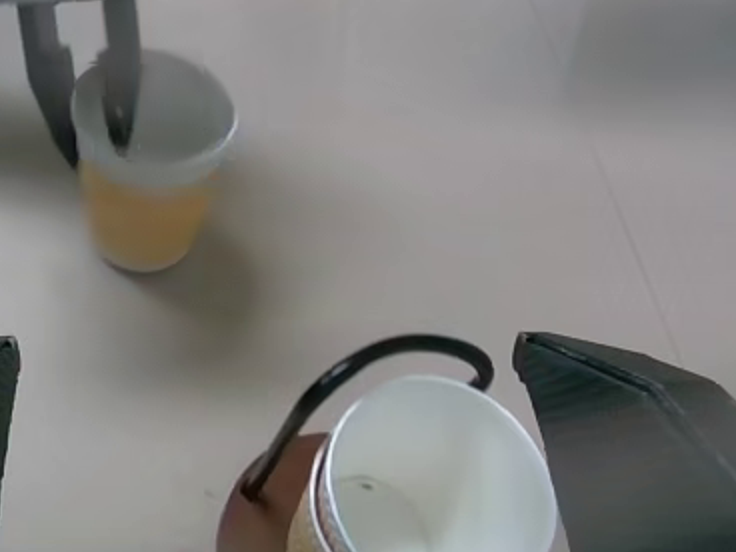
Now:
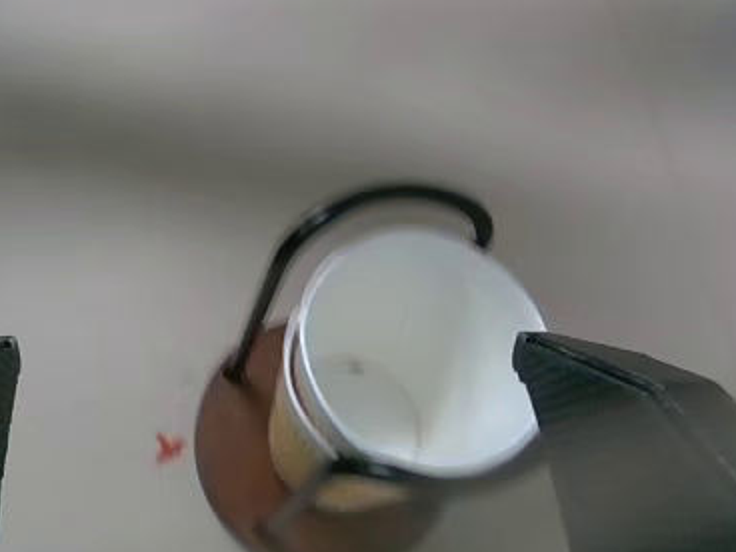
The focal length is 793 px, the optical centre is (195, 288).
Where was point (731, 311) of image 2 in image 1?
hidden
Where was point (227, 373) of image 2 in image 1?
[244, 490]
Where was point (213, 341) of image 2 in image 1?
[226, 455]
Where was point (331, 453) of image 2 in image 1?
out of view
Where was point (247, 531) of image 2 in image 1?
out of view
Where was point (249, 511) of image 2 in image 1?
out of view
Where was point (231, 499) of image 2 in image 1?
out of view
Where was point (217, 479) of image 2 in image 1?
out of view
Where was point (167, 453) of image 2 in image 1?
out of view
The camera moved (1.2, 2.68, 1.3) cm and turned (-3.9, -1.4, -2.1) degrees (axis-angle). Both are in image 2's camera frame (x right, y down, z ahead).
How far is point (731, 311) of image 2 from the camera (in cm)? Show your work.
In image 1: hidden, so can't triangulate
Depth by eye ≈ 36.1 cm
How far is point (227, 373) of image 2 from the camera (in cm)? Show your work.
In image 1: (244, 490)
Lens distortion: small
Corrected for the turn = (244, 490) rotated by (3.9, 1.4, 2.1) degrees = (256, 436)
Parallax in y = 436 - 373 = 63 px
Pixels from centre = 436 - 288 = 148 px
Depth = (focal length × move down - pixels from centre × move ahead) / parallax = (793 × 2.68 - 148 × 1.3) / 63 = (2125.24 - 192.4) / 63 = 1932.84 / 63 = 30.7 cm
